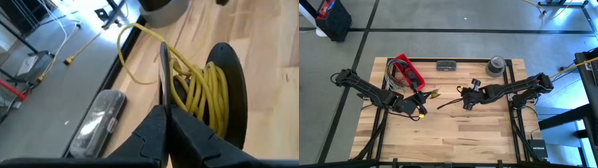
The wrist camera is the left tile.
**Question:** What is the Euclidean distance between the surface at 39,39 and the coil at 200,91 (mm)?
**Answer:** About 4703 millimeters.

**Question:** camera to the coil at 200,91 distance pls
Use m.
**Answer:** About 0.123 meters.

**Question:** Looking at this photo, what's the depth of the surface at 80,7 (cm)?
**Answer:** About 415.5 centimeters.

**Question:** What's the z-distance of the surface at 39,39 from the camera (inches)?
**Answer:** About 165.9 inches.

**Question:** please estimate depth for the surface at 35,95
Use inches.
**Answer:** About 112.6 inches.

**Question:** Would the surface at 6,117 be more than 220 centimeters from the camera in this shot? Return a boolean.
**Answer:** True

